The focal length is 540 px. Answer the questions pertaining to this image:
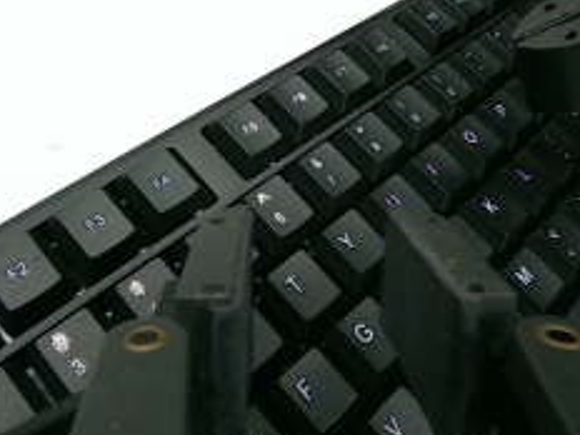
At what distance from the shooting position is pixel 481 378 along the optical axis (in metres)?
0.075

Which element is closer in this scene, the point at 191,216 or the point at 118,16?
the point at 191,216

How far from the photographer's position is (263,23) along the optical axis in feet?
0.655

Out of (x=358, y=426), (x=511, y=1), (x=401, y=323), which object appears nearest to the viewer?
(x=401, y=323)

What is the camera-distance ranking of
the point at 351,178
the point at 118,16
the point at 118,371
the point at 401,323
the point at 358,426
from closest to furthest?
the point at 118,371 < the point at 401,323 < the point at 358,426 < the point at 351,178 < the point at 118,16

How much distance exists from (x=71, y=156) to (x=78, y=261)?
4.7cm

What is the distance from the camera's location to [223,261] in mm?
82

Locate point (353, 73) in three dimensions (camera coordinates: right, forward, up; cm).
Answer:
(1.9, 16.4, 4.3)

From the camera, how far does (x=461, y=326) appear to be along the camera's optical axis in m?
0.073

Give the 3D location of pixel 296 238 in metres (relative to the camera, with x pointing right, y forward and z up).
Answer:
(0.001, 0.135, -0.005)

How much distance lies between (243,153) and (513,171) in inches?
3.20

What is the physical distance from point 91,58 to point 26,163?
1.75 inches

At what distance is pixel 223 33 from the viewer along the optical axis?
19.3cm

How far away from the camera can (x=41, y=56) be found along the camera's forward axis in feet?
0.554

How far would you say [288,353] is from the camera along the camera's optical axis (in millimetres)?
124

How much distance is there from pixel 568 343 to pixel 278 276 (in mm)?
69

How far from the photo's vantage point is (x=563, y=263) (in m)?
0.151

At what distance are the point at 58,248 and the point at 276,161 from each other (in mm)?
59

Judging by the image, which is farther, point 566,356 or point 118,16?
point 118,16

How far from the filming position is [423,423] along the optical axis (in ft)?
0.393

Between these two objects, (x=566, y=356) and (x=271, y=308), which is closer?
(x=566, y=356)

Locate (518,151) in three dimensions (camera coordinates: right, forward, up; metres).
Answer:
(0.071, 0.170, 0.021)

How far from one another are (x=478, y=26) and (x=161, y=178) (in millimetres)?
134
